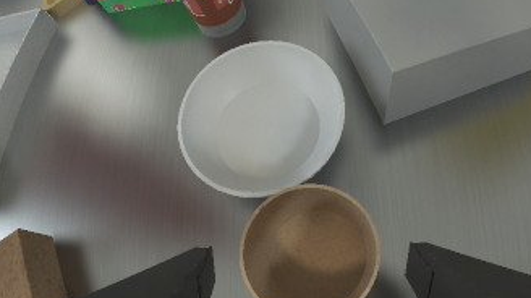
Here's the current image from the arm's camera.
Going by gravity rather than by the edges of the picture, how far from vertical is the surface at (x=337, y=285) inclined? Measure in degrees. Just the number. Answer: 90
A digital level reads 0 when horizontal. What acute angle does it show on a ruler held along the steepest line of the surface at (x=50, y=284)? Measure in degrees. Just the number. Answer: 90
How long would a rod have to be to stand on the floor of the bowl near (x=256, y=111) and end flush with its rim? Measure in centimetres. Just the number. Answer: 2.7
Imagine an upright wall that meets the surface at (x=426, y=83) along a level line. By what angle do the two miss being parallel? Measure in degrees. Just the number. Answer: 0
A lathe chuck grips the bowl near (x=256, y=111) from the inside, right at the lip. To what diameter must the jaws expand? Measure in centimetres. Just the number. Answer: 10.1
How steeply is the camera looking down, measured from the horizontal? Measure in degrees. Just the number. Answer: 66
